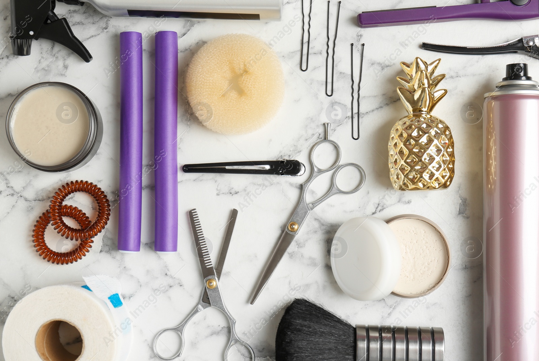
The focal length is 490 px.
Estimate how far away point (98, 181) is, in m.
0.43
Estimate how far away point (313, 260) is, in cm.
42.8
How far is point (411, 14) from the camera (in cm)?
41.8
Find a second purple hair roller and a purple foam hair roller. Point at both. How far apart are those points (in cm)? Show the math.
Second purple hair roller: at (165, 140), depth ~ 41.5 cm
Purple foam hair roller: at (129, 142), depth ~ 41.6 cm
Offset across the image ~ 3.1 cm
Depth offset = 41.6 - 41.5 = 0.1 cm
Straight-line distance = sqrt(offset across the image**2 + depth offset**2) = sqrt(3.1**2 + 0.1**2) = 3.1 cm
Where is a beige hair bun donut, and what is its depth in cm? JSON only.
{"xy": [235, 83], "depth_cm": 40.1}
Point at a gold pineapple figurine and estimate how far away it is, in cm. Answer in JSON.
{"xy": [421, 133], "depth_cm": 39.1}
